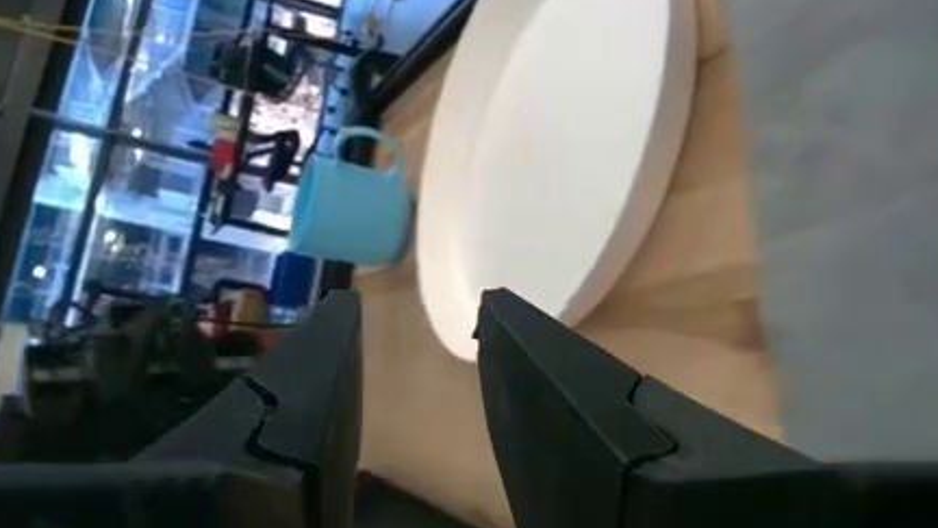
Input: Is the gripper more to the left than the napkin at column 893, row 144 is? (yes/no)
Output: yes
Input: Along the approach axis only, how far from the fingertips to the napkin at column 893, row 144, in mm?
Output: 98 millimetres
